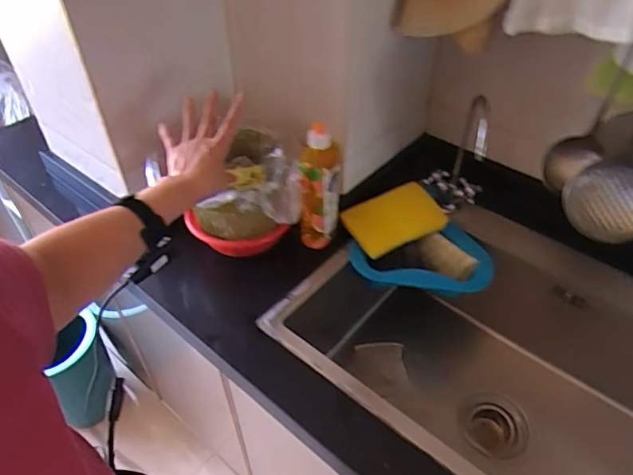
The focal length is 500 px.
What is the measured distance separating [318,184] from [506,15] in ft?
1.076

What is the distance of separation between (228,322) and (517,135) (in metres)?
0.602

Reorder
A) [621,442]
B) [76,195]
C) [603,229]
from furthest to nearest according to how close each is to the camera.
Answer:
[76,195]
[621,442]
[603,229]

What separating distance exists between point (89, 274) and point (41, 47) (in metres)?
0.403

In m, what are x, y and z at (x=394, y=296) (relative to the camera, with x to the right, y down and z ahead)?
(0.147, 0.111, 0.945)

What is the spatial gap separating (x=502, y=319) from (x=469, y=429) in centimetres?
20.1

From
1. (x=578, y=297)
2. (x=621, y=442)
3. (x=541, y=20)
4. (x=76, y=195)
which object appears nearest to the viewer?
(x=541, y=20)

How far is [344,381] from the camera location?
0.657 meters

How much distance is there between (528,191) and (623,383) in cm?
35.1

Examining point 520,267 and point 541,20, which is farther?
point 520,267

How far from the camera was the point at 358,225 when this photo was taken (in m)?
0.811

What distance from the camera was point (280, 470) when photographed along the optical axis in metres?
1.088

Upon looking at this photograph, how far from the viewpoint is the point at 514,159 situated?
0.937 meters

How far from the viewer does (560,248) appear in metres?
0.828

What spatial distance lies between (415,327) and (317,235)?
0.995 feet

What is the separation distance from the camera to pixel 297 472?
107.3 centimetres

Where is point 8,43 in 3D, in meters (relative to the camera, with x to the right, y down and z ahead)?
(-0.481, -0.303, 0.778)

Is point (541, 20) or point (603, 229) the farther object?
point (603, 229)

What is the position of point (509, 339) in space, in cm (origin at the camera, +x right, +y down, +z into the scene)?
(35.3, 18.5, 90.9)

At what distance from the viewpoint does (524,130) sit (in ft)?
2.836

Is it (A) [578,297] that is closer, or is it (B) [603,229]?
(B) [603,229]

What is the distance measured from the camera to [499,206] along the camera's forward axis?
857 millimetres

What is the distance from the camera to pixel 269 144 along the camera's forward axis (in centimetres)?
78.2
